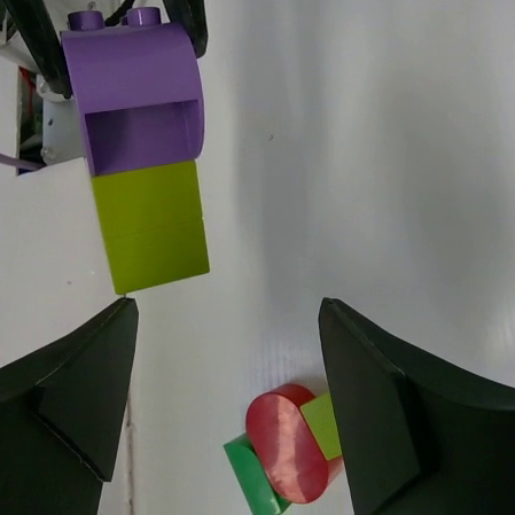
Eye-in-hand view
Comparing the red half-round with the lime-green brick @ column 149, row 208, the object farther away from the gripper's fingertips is the red half-round.
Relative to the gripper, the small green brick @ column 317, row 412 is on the right.
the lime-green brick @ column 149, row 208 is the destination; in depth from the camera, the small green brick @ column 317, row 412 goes closer
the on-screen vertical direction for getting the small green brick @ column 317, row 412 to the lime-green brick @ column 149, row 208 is up
